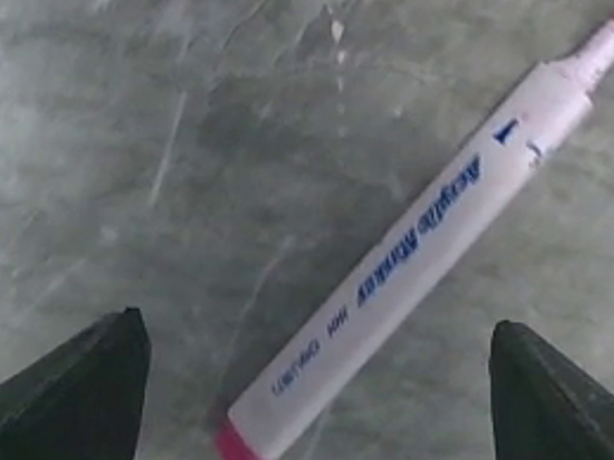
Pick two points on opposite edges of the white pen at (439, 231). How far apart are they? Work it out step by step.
Physical size ≈ 1.3 cm
Opposite edges: (410, 204), (463, 252)
Size in pixels = sqrt((463 - 410)^2 + (252 - 204)^2) = 72 px
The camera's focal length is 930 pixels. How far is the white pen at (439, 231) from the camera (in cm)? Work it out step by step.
Depth = focal length * physical size / size in pixels = 930 * 1.3 / 72 = 16.8 cm
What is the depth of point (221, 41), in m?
0.153
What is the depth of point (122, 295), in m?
0.165
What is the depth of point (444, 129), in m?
0.167
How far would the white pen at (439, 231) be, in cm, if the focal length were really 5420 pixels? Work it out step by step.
Depth = focal length * physical size / size in pixels = 5420 * 1.3 / 72 = 97.9 cm
